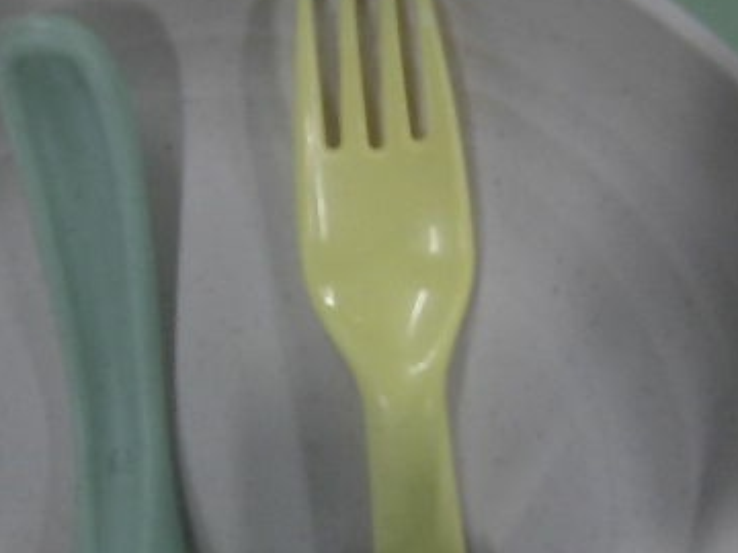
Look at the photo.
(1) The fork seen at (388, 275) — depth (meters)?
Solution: Roughly 0.141 m.
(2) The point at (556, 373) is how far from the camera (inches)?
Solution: Roughly 5.9 in.
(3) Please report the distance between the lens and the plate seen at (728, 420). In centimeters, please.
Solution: Roughly 14.9 cm.
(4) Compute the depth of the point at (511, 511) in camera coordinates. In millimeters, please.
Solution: Roughly 154 mm.
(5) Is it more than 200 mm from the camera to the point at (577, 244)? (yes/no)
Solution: No.
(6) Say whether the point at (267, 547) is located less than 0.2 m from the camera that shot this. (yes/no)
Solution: Yes.
